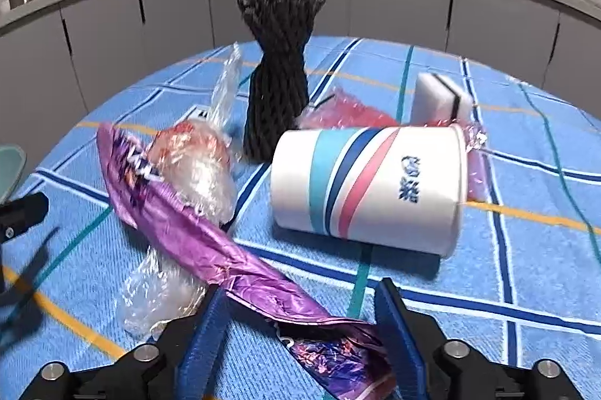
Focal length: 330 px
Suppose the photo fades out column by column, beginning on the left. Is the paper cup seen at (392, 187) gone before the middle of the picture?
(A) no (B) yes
(A)

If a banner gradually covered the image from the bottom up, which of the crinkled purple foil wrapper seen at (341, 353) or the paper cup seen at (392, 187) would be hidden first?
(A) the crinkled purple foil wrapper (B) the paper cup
(A)

